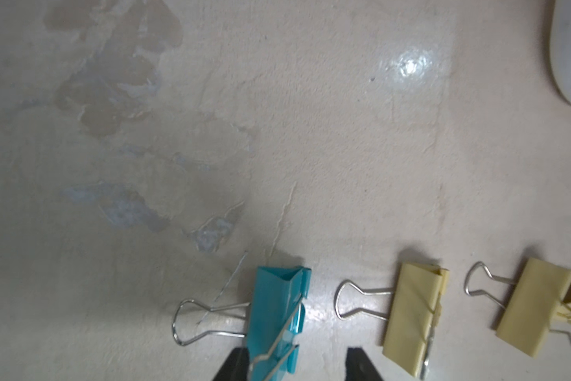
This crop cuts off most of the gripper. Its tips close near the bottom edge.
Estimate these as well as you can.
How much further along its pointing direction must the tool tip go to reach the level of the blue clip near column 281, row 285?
2.3 cm
